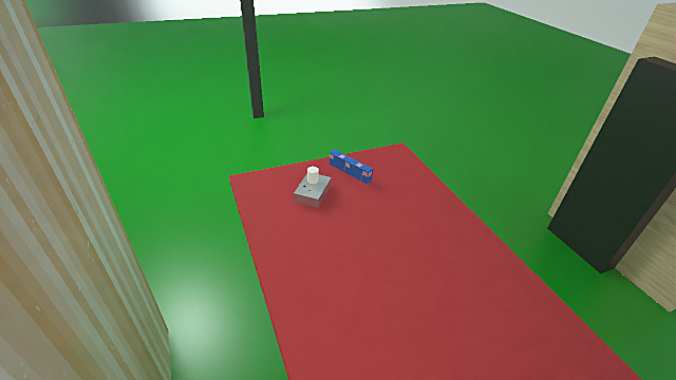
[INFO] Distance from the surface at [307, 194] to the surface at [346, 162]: 177mm
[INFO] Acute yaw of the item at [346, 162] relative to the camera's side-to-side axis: 41 degrees
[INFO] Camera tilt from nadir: 52 degrees
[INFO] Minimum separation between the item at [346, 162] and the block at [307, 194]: 76mm
